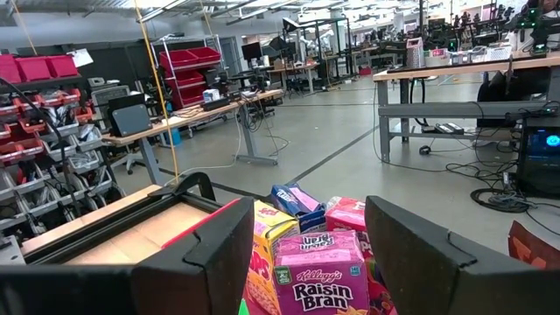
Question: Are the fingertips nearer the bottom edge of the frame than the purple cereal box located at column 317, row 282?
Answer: No

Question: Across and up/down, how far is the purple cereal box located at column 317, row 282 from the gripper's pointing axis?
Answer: 1.8 centimeters right, 11.5 centimeters down

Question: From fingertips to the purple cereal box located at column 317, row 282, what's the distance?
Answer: Roughly 14.1 centimeters

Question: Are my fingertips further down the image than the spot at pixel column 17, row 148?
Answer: Yes

